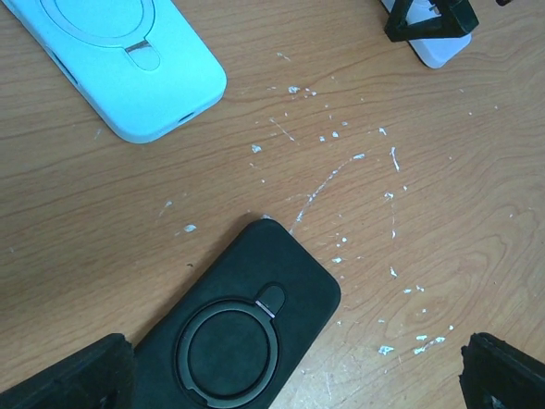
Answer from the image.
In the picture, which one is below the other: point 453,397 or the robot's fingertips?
point 453,397
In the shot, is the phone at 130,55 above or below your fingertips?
above
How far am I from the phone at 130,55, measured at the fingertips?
18.8 cm
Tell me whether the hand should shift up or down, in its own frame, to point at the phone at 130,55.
up
